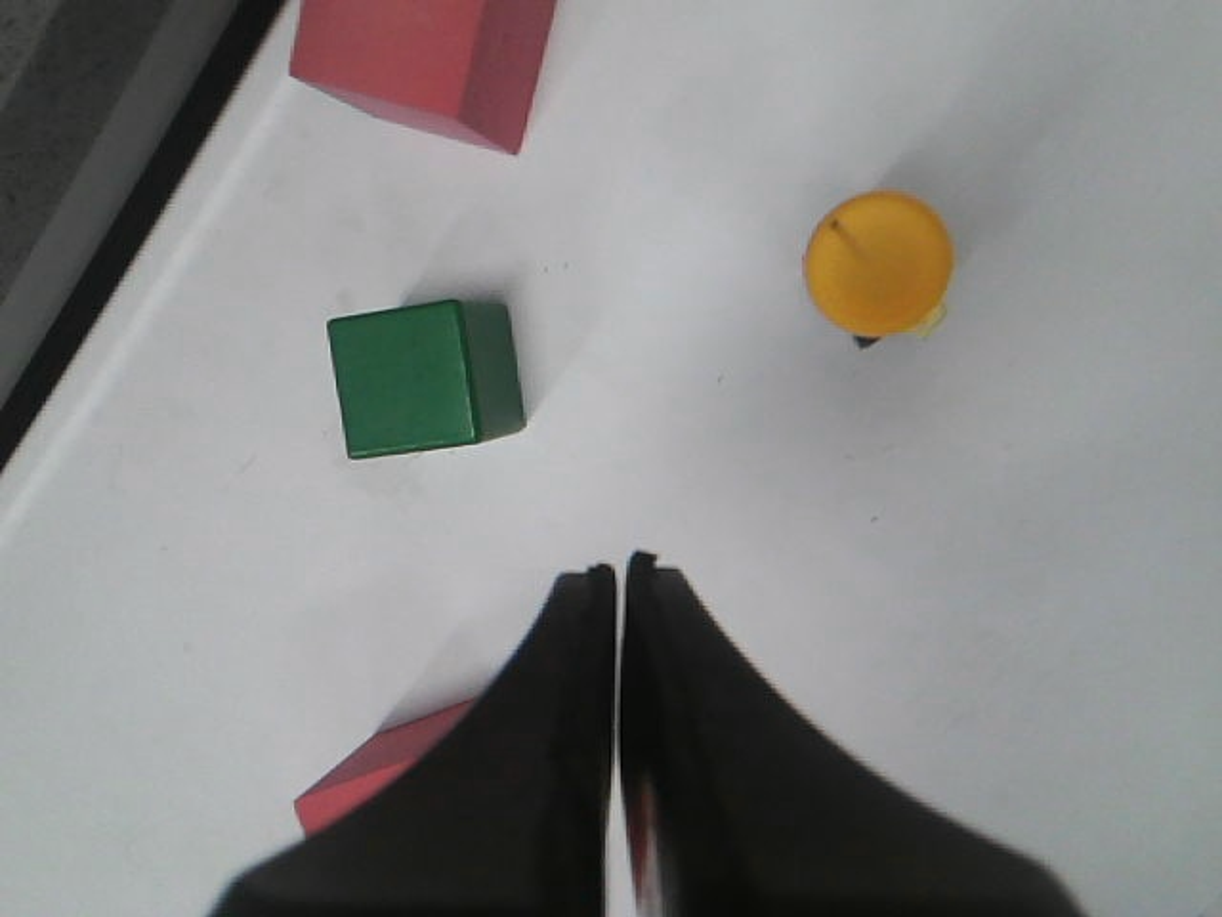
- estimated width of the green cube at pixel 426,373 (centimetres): 6
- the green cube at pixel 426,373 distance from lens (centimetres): 31
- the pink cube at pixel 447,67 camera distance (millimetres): 285
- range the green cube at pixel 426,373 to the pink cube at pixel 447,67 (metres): 0.09
